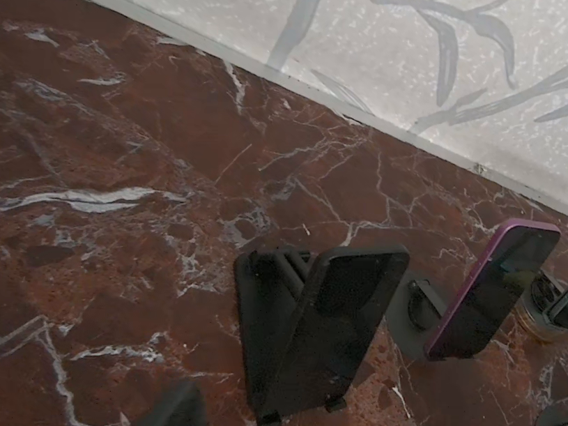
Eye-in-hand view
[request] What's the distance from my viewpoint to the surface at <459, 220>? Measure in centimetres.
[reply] Maybe 55.6 cm.
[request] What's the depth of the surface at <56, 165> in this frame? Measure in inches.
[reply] Close to 16.3 in.
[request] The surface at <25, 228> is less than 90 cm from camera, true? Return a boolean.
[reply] true
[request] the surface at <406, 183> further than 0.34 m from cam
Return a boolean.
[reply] true
